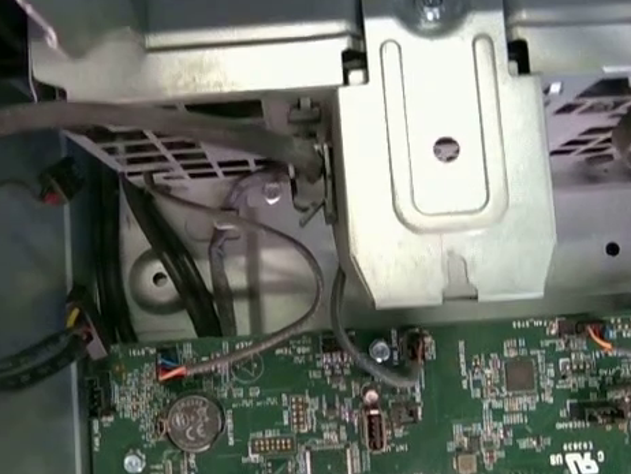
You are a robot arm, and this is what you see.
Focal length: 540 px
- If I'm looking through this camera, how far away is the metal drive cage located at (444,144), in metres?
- Estimated at 0.129 metres.
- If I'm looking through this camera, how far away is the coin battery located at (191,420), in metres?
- Estimated at 0.191 metres.
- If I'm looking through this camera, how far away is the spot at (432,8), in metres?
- Estimated at 0.133 metres.
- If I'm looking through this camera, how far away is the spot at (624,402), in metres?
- Estimated at 0.203 metres.
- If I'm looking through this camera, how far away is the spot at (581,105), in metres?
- Estimated at 0.159 metres.
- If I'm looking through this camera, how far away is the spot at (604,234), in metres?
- Estimated at 0.226 metres.
